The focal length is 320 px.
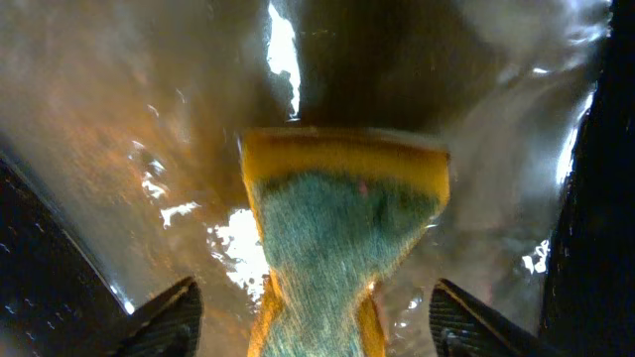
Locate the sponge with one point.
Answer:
(342, 219)

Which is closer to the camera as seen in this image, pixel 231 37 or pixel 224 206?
pixel 231 37

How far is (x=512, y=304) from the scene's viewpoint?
12.2cm

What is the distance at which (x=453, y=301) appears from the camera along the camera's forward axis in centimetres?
7.9

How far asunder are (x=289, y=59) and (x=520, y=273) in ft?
0.352

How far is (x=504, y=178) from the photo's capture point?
0.096 metres

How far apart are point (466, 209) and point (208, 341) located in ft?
0.412

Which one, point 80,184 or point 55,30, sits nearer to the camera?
point 55,30

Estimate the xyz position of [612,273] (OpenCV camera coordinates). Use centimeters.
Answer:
(8.3, 2.7, 8.9)

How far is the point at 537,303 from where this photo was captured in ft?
0.395

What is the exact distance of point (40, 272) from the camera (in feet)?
0.359

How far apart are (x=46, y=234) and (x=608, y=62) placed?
17.5 cm

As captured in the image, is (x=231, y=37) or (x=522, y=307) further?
(x=522, y=307)

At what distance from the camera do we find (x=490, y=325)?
0.212 feet

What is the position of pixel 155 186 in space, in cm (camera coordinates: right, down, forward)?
(-5.3, 0.3, 10.7)

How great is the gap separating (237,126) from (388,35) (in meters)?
0.048

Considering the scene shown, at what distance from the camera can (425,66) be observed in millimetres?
82

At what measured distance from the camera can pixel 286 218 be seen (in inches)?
3.15
